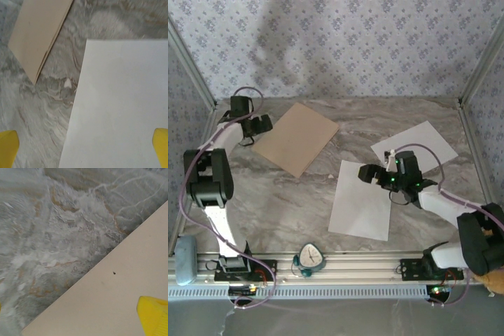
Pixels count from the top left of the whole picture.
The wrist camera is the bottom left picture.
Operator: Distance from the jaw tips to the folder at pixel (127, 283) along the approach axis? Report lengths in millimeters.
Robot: about 74 millimeters
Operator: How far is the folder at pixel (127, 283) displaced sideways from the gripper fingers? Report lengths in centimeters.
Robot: right 7.7 centimeters
